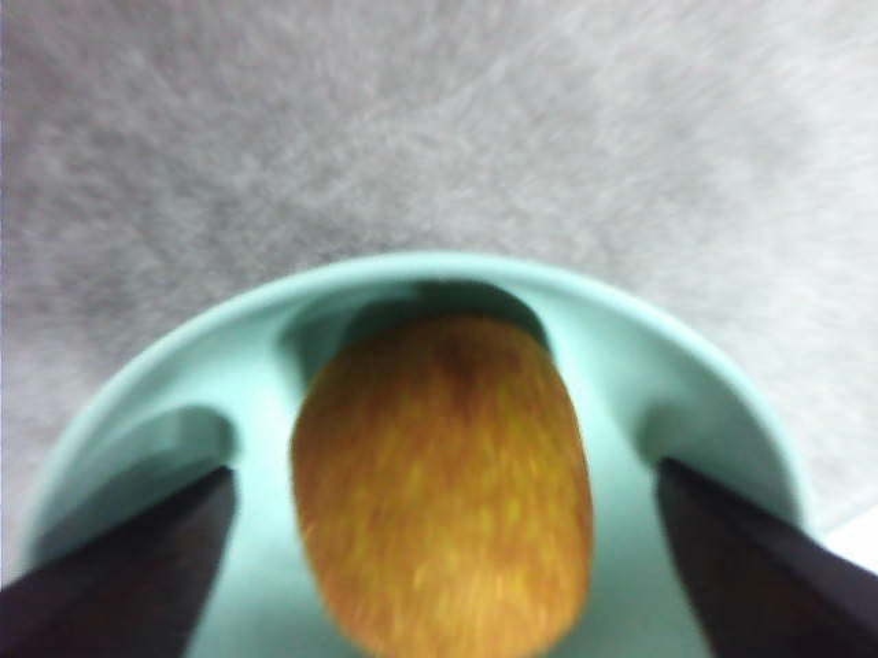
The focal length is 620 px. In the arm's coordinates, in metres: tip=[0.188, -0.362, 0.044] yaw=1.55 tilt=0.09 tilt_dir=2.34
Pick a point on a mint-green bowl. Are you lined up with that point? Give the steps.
Mint-green bowl: at (211, 396)
Going straight down, the gripper lands at: (454, 479)
Offset right in the image ≈ -0.043 m
Offset up in the image ≈ 0.020 m
Image right, in the arm's axes = (cos(yaw), sin(yaw)) = (cos(1.55), sin(1.55)) = (0.021, 1.000)
Image up, in the arm's axes = (-sin(yaw), cos(yaw)) = (-1.000, 0.021)
Move = offset right × image right + offset up × image up = -0.043 × (0.021, 1.000) + 0.020 × (-1.000, 0.021) = (-0.021, -0.043) m
Target = tip + move = (0.188, -0.362) + (-0.021, -0.043) = (0.167, -0.405) m
Length of the move = √((-0.021)² + (-0.043)²) = 0.048 m
Lined up (within 0.02 m)? 0.048 ≥ 0.02, so no
